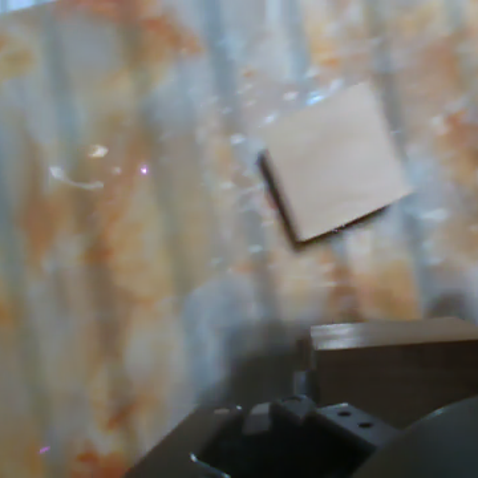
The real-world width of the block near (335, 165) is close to 5.8 cm.
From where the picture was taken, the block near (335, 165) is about 28.4 cm away.
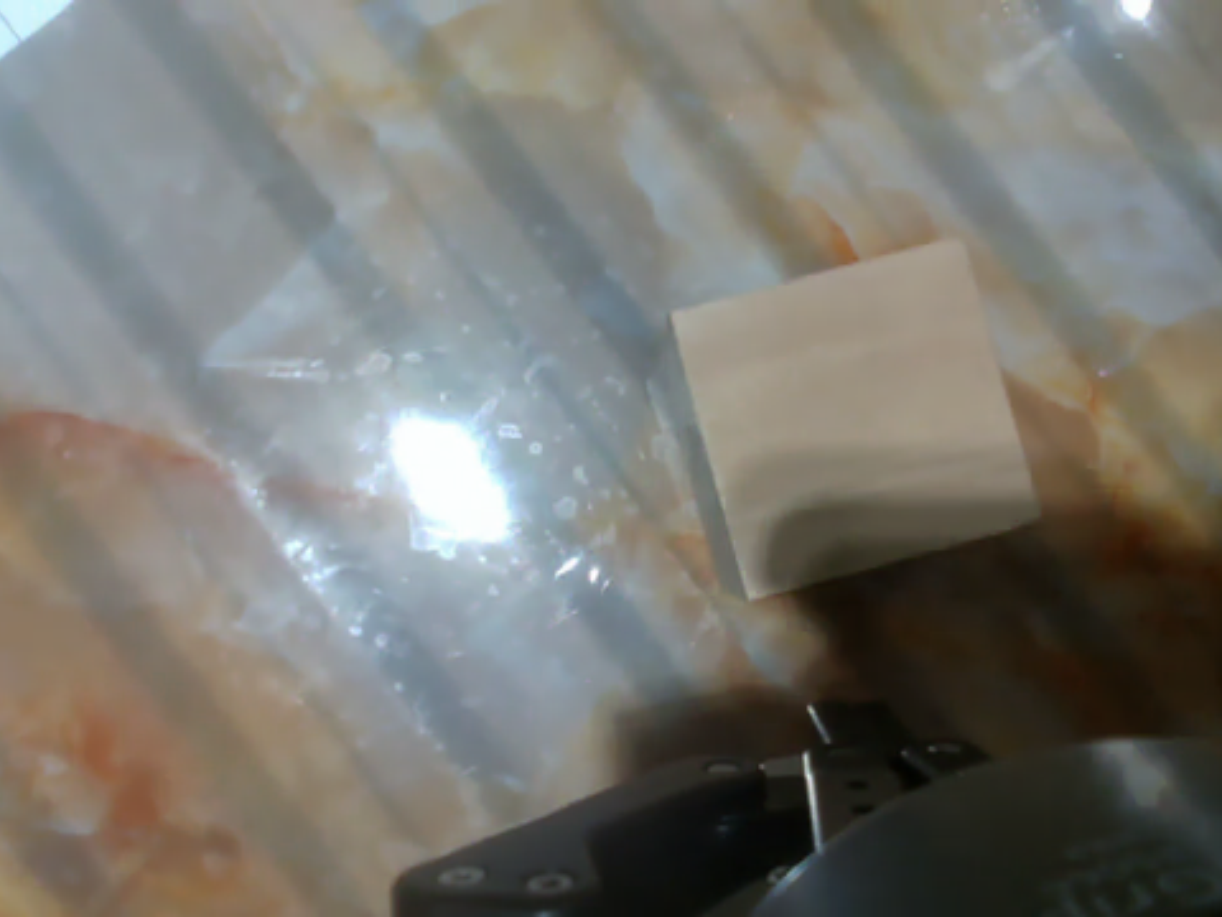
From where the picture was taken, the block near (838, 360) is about 22.5 cm away.
